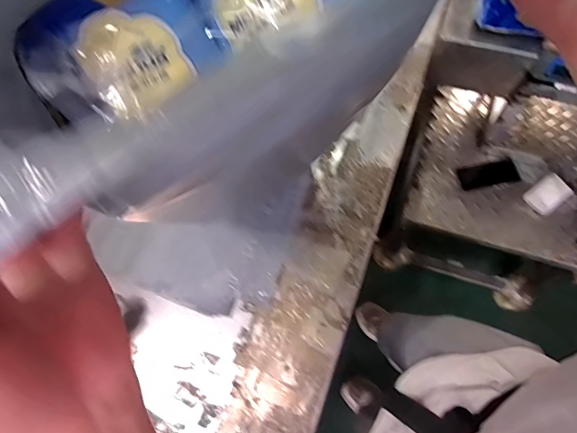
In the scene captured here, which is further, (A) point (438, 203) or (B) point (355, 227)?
(A) point (438, 203)

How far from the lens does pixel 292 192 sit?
32.26 inches

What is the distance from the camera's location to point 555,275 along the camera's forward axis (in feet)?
3.984

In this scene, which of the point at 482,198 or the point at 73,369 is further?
the point at 482,198

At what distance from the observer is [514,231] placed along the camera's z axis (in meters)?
1.024

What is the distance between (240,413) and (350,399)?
2.358 feet

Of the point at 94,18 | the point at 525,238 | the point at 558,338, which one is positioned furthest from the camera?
the point at 558,338

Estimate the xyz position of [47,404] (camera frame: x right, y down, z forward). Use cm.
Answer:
(-8.5, 6.6, 14.1)

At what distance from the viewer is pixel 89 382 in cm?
15.6

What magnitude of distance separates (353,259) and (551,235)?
60.2 centimetres

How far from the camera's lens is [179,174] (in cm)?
78.1

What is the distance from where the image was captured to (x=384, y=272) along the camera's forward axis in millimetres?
1473

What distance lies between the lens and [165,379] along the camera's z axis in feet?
2.313

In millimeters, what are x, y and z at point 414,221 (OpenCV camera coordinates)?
(345, 12, 1083)

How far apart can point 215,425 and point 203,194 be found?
418 mm

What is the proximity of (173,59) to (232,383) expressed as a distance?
62.6 centimetres

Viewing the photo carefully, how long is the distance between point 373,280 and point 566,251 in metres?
0.647

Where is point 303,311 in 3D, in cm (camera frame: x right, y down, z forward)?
(2.7, 17.6, 73.6)

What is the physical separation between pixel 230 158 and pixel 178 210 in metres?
0.145

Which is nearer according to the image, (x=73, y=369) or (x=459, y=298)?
(x=73, y=369)

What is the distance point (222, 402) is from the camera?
69.7 centimetres

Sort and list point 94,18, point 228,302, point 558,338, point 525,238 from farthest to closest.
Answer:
point 558,338, point 525,238, point 228,302, point 94,18

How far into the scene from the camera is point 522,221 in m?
1.027
